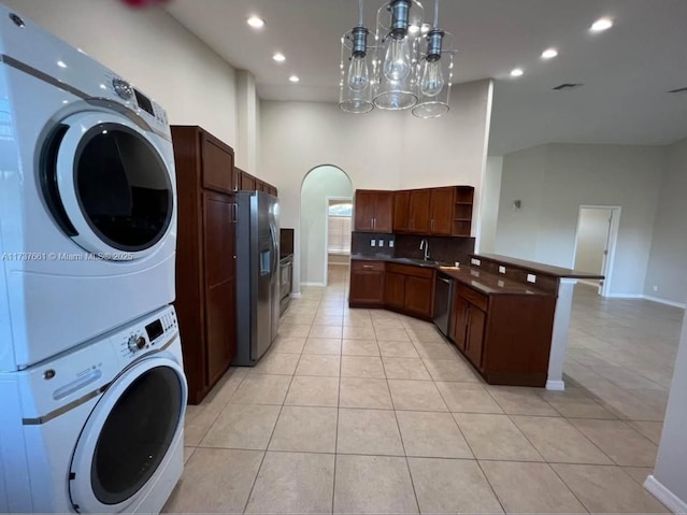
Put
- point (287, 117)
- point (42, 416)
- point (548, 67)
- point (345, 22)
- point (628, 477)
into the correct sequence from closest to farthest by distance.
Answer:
point (42, 416), point (628, 477), point (345, 22), point (548, 67), point (287, 117)

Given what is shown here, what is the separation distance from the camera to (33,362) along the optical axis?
757 millimetres

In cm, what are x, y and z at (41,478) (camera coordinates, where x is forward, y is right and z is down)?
(77, -82, 60)

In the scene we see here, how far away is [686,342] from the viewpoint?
1490 millimetres

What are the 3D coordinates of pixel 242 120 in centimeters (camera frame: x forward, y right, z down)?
(442, -156, -211)

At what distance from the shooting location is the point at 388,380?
2.73 meters

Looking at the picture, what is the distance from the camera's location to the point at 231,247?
8.70ft

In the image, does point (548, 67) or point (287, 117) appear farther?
point (287, 117)

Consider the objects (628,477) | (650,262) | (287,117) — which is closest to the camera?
(628,477)

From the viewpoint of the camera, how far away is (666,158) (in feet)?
20.8

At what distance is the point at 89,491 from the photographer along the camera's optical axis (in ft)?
2.94

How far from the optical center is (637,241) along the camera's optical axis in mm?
6538

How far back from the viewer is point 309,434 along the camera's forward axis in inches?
77.8

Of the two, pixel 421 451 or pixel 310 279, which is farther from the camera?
pixel 310 279

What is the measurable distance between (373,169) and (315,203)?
187cm

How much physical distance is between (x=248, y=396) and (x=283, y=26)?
3.72 metres

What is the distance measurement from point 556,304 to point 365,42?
8.65ft

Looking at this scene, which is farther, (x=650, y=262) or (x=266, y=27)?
(x=650, y=262)

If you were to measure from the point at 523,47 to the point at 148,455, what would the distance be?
482cm

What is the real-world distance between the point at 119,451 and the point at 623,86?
6.48 metres

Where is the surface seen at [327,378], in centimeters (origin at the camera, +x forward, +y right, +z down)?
(270, -15, 115)

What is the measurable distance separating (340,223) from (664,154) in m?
8.23

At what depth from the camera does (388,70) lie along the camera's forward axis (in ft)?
6.17
